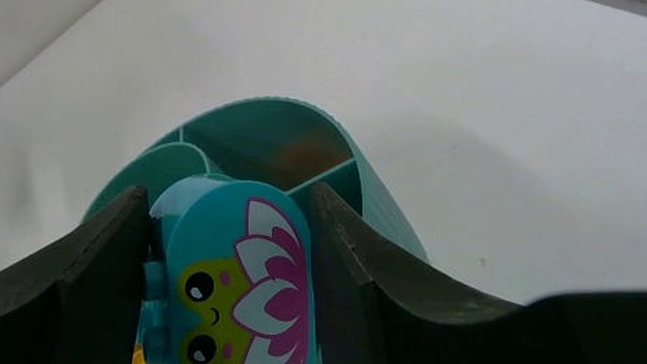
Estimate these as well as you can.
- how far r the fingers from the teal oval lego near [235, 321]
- About 3.4 centimeters.
